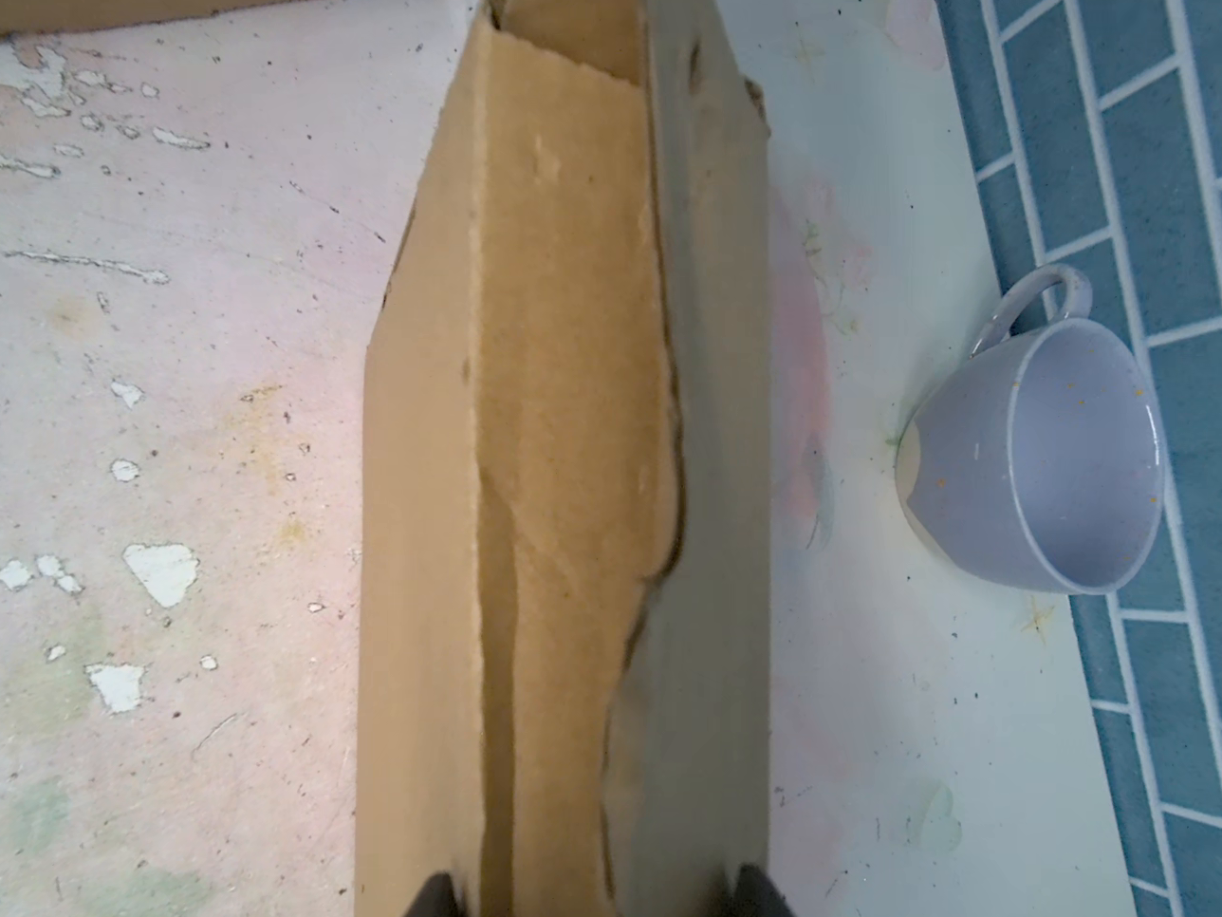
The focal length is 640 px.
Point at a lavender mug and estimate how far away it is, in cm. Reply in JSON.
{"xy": [1041, 410], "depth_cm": 34.4}
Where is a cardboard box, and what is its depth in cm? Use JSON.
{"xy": [566, 490], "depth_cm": 8.2}
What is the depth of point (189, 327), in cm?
21.4
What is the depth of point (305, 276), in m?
0.230
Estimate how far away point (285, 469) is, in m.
0.224
